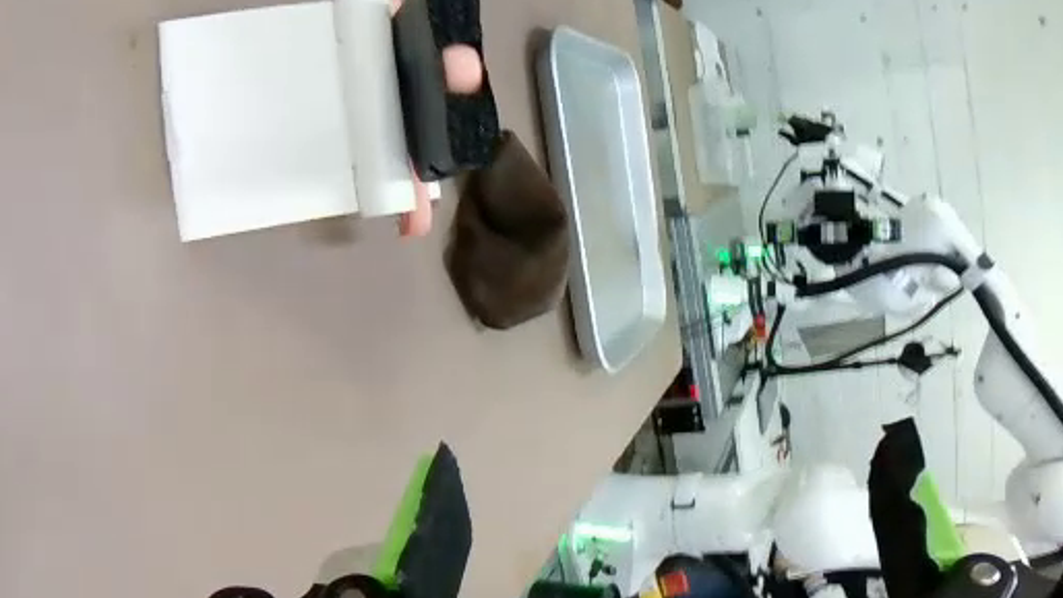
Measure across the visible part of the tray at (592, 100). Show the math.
True size ≈ 36.0 cm
Edge pixels: (581, 35), (630, 358)
Size in pixels = √((630 - 581)² + (358 - 35)²) = 327 px
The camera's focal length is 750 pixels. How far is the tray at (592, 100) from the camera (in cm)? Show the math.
Distance = focal length · true size / size in pixels = 750 · 36.0 / 327 = 82.6 cm
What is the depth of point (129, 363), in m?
0.27
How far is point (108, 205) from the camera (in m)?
0.27
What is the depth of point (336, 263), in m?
0.41
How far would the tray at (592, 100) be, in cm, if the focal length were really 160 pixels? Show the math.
Distance = focal length · true size / size in pixels = 160 · 36.0 / 327 = 17.6 cm
